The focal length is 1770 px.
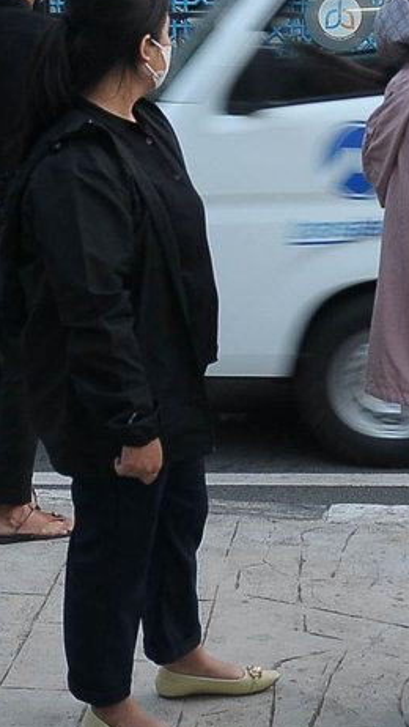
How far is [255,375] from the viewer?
6.43m

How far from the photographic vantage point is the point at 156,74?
3.59m

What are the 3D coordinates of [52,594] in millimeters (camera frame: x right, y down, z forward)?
(-417, 632, 4945)

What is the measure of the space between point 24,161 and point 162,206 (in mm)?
299

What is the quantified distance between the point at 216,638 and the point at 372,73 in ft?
7.95

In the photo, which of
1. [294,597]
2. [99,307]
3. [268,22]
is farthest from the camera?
[268,22]

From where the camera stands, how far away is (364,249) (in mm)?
6224

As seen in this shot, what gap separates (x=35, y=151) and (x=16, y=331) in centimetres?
43

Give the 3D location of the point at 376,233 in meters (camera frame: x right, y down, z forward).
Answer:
(0.61, -0.46, 6.21)

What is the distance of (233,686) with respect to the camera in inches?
165

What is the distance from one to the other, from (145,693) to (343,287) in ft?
7.71

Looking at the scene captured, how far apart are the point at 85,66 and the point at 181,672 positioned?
1469 millimetres

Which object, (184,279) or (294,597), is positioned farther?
(294,597)

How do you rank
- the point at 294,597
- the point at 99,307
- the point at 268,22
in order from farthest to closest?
the point at 268,22 → the point at 294,597 → the point at 99,307

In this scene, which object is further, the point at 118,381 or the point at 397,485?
the point at 397,485

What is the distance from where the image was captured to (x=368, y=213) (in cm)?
619

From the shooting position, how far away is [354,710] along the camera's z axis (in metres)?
4.13

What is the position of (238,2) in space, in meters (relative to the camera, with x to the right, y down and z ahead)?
(0.12, -1.30, 6.31)

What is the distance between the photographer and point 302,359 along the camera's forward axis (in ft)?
21.0

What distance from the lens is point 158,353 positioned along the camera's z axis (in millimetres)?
3624

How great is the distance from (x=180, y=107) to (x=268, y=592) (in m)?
2.03

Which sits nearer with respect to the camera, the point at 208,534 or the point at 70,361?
the point at 70,361

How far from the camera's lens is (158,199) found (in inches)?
141
